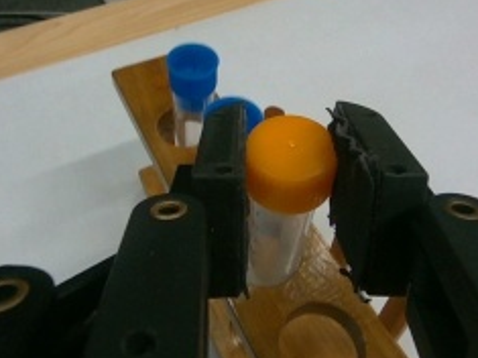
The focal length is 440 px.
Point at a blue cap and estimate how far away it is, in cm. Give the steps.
Pixel: (192, 60)
Opposite edges: (193, 43), (193, 98)
Size in pixels = 98 - 43 = 55 px
Real size ~ 1.9 cm
Depth = focal length * real size / size in pixels = 440 * 1.9 / 55 = 15.2 cm
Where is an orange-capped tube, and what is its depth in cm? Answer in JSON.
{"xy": [291, 161], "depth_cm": 9.4}
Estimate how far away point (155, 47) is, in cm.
34.7
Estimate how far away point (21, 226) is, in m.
0.237
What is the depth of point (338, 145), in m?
0.093
